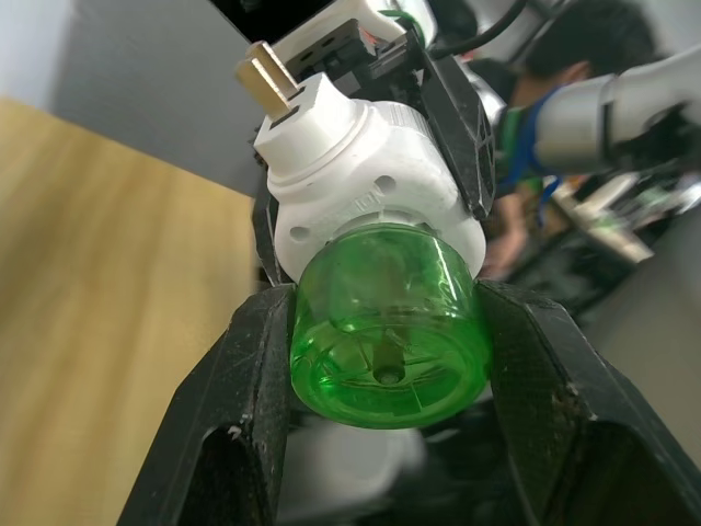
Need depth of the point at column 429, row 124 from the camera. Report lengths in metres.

0.121 m.

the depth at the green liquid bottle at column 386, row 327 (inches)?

3.3 in.

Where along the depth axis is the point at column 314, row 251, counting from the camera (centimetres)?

11.2 cm.

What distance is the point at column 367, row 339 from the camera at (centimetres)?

8.6 cm.

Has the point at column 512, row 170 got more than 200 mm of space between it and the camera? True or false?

True.

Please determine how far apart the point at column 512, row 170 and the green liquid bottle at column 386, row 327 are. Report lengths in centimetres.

27.7 cm.

